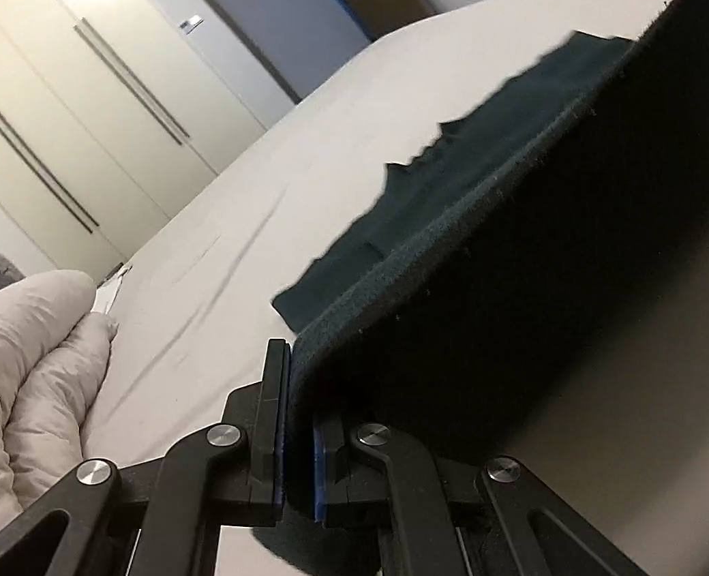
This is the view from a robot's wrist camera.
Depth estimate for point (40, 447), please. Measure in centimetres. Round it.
Somewhere near 45 cm.
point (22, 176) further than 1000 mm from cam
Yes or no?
Yes.
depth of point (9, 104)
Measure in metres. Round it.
Around 1.87 m.
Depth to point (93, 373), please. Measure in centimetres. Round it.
Its depth is about 72 cm.
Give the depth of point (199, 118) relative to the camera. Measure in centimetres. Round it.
Roughly 235 cm from the viewpoint.
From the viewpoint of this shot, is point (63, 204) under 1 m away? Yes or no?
No.
